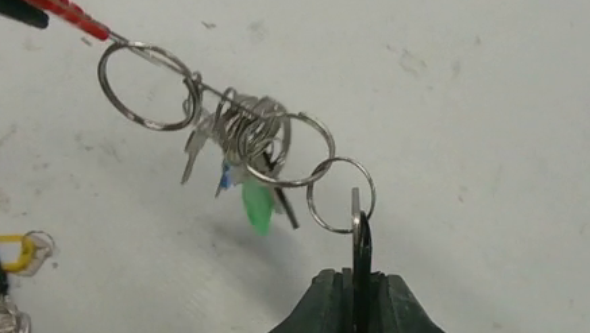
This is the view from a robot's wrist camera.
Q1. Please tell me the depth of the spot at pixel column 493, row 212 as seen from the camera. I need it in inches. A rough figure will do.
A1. The spot at pixel column 493, row 212 sits about 14 in away.

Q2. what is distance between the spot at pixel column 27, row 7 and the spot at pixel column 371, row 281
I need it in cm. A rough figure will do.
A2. About 11 cm.

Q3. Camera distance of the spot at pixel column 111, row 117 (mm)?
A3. Maybe 433 mm.

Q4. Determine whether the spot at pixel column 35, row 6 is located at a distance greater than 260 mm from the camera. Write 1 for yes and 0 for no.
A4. 0

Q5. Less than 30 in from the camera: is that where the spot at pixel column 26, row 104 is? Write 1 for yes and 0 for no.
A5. 1

